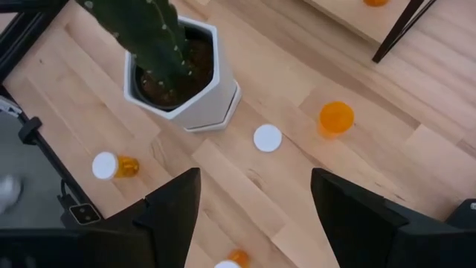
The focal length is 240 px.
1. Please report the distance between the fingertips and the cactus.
15.2 centimetres
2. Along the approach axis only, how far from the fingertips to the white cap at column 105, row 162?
25.1 centimetres
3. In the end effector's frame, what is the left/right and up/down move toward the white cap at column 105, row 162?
left by 22.4 centimetres / down by 12.1 centimetres
